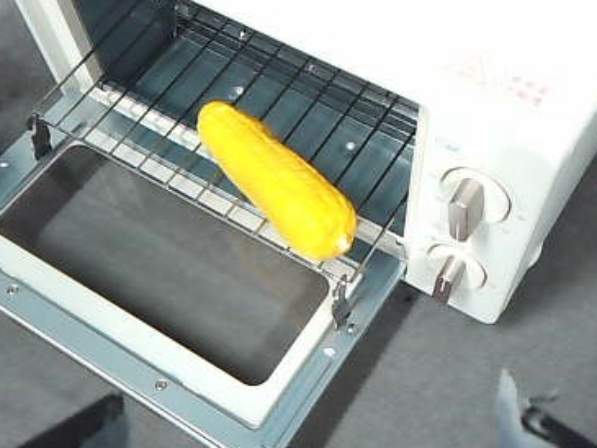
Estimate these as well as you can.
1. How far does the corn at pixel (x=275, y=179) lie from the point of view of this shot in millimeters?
429 millimetres
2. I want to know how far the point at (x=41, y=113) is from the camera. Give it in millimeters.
605 millimetres
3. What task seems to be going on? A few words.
Moving corn in or out of a toaster oven
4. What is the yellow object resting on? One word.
Rack
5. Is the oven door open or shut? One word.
Open
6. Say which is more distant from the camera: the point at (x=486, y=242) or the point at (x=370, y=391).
The point at (x=370, y=391)
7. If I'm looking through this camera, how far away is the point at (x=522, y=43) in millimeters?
344 millimetres
